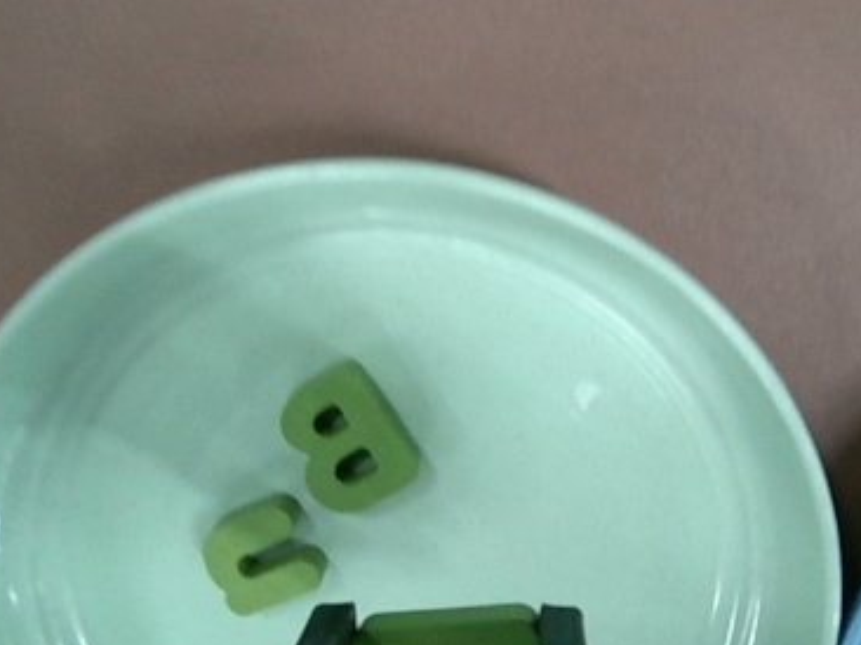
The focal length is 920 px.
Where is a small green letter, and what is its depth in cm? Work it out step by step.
Position in the image: (339, 420)
Edges: (311, 382), (382, 501)
Apparent size = √((382 − 311)² + (501 − 382)²) = 139 px
Actual size ≈ 3.1 cm
Distance from the camera = focal length × actual size ÷ apparent size = 920 × 3.1 ÷ 139 = 20.5 cm
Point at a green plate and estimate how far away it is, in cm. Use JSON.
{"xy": [622, 467], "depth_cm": 21.0}
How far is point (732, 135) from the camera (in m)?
0.196
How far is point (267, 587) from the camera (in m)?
0.208
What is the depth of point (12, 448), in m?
0.196
